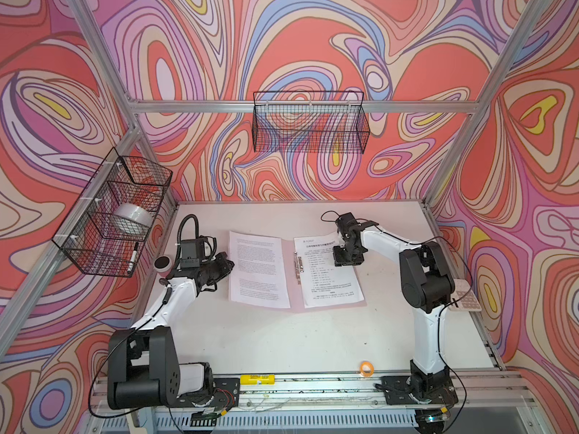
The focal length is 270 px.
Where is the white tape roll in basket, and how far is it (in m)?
(134, 219), 0.739 m
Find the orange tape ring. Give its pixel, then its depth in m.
(364, 364), 0.792 m
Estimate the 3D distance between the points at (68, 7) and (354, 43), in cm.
78.2
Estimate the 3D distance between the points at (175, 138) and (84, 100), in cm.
31.6
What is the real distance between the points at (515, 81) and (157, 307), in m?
1.144
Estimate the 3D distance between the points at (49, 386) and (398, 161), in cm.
131.0
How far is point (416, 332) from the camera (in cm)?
64.3
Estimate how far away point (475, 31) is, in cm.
78.5
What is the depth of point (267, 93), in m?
0.919
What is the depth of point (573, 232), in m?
0.628
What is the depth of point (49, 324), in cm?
62.1
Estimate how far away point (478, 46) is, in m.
0.816
